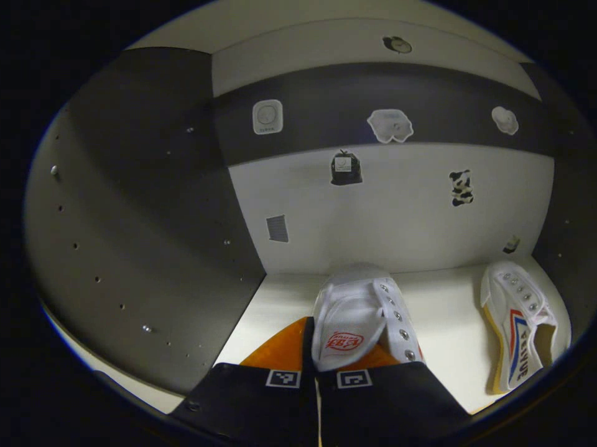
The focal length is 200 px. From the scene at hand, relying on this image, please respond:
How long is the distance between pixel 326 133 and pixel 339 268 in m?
0.202

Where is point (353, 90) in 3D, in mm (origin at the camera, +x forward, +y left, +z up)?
(150, -50, 151)

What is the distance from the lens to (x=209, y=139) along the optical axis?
0.637 ft

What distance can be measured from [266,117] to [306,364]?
23.9 centimetres

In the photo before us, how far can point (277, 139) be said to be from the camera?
0.648 ft

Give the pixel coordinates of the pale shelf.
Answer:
(449, 310)

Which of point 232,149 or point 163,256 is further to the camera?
point 232,149

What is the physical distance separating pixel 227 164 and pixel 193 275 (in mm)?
151

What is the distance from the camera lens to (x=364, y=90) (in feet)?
0.483

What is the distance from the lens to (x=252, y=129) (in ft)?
0.645

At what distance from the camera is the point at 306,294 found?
278mm

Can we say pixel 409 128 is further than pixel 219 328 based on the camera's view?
No

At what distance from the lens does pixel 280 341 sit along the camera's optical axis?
0.098 meters

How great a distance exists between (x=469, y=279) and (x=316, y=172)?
293mm

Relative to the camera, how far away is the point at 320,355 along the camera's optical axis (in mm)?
82

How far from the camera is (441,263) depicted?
0.226 metres

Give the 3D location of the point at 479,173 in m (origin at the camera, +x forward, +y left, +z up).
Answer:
(0.151, -0.206, 0.068)

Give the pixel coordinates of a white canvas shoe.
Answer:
(356,310)
